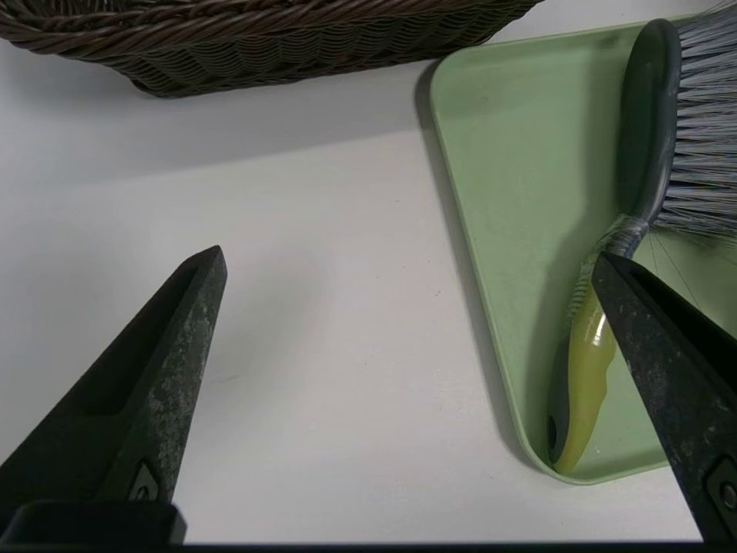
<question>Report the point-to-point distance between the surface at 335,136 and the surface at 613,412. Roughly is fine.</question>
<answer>Around 23 cm.</answer>
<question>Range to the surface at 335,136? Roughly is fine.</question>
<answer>Maybe 31 cm.</answer>
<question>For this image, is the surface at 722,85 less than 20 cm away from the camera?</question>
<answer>no</answer>
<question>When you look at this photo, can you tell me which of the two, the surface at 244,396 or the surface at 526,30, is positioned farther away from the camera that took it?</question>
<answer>The surface at 526,30 is deeper.</answer>
